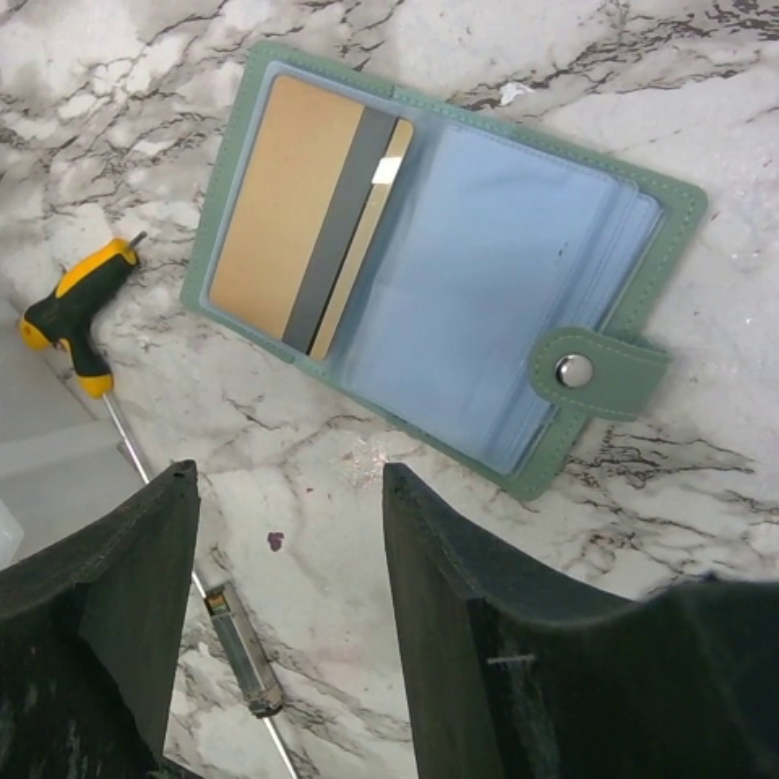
Suppose the gold credit card @ <328, 153> exactly fills one box and the sage-green card holder @ <458, 266> exactly fills another. Which box holds the gold credit card @ <328, 153>, the bigger box or the smaller box?
The smaller box.
Could the robot's hand less easily wrap fully around the gold credit card @ <328, 153> than around the sage-green card holder @ <458, 266>?
No.
